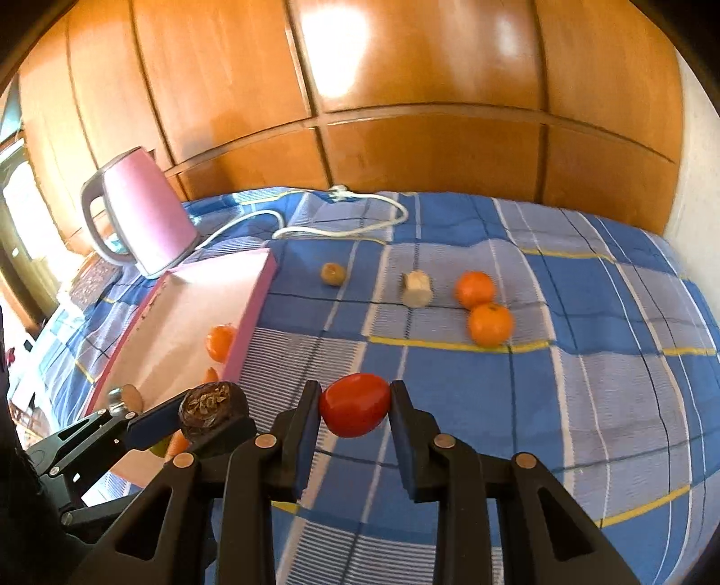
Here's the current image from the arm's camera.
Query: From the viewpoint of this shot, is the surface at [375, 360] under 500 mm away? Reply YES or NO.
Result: YES
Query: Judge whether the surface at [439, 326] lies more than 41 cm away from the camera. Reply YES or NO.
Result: NO
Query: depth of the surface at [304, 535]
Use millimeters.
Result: 133 mm
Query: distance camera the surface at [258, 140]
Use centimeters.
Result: 43.4 cm
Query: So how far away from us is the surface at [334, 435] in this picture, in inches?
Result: 7.3 in
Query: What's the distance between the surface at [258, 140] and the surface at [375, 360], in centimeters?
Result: 47.2 cm
